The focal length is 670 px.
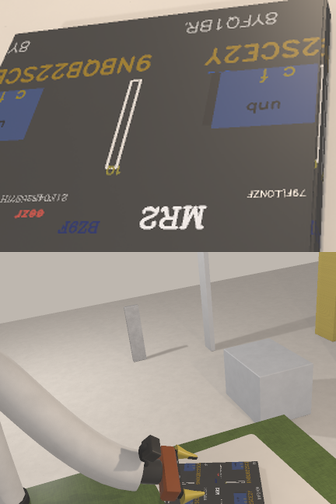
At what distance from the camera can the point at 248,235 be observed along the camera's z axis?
0.663 ft

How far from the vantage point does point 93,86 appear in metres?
0.27

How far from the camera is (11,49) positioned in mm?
300

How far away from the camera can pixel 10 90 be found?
283 millimetres

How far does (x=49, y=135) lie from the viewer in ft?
0.85

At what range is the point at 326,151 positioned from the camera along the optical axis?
8.76 inches
